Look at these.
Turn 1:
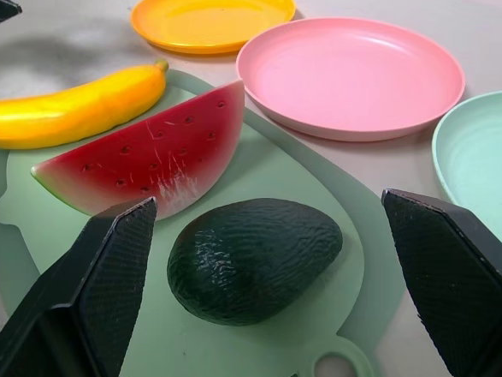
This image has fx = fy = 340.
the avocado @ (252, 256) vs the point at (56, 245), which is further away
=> The point at (56, 245) is further away.
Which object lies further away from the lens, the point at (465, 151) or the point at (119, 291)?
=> The point at (465, 151) sits farther back.
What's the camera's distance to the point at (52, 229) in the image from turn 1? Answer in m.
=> I'd estimate 0.196 m.
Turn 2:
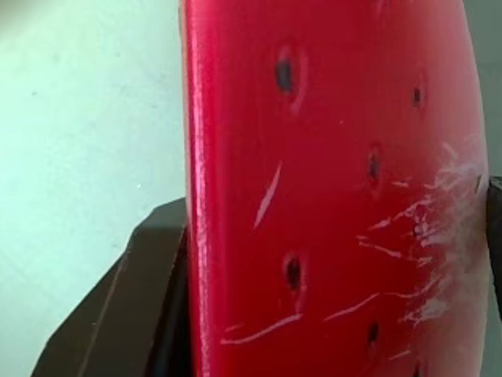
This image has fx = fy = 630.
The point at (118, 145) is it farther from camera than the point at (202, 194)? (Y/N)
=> Y
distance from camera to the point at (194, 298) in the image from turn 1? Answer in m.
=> The depth is 0.135 m.
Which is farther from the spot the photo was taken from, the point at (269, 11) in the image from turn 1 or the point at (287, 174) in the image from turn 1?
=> The point at (269, 11) in the image from turn 1 is farther.
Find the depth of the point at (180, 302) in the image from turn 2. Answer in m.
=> Its depth is about 0.067 m.
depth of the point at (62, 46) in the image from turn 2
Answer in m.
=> I'd estimate 0.125 m.
